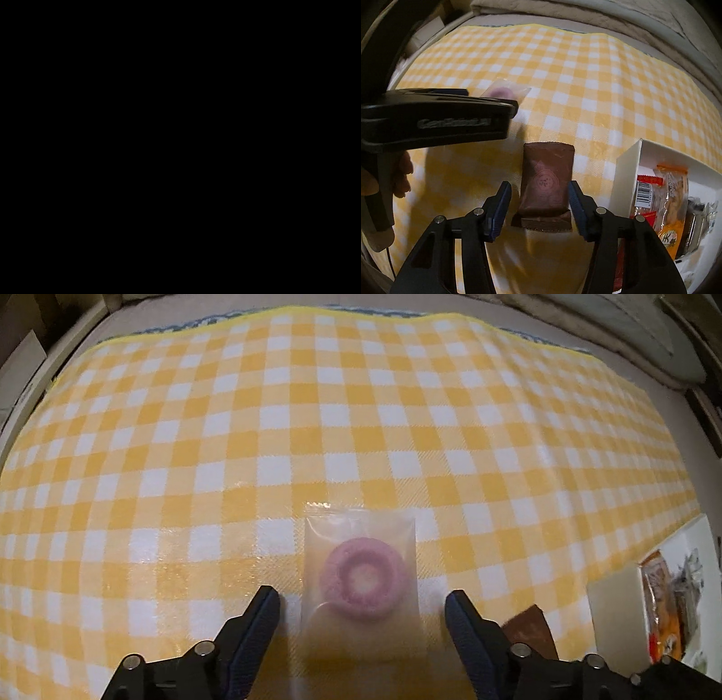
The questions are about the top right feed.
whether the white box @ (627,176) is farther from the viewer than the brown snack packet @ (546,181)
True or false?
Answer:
False.
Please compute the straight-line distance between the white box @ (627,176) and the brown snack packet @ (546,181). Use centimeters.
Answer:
7.3
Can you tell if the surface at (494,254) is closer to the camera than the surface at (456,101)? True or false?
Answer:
False.
